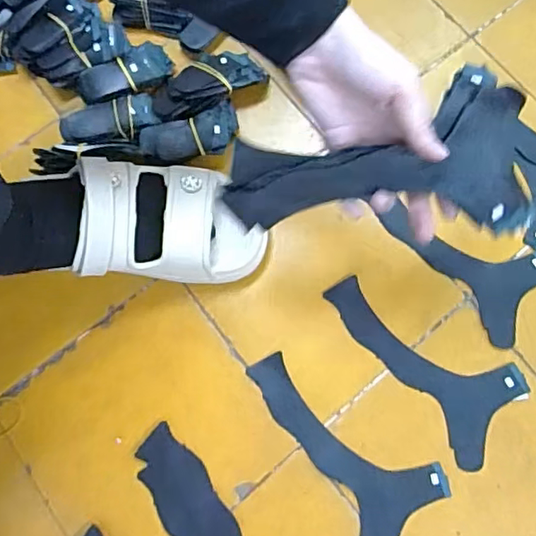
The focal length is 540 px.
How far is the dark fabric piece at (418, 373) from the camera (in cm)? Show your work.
Edge pixels: (332, 286), (481, 468)
Real span: about 21.9 cm
Apparent span = sqrt((481 - 332)^2 + (468 - 286)^2) = 235 px
Distance = focal length * real span / apparent span = 540 * 21.9 / 235 = 50.3 cm
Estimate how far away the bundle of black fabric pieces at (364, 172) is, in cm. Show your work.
Edge pixels: (221, 196), (531, 204)
Real span: about 21.0 cm
Apparent span = sqrt((531 - 221)^2 + (204 - 196)^2) = 310 px
Distance = focal length * real span / apparent span = 540 * 21.0 / 310 = 36.6 cm
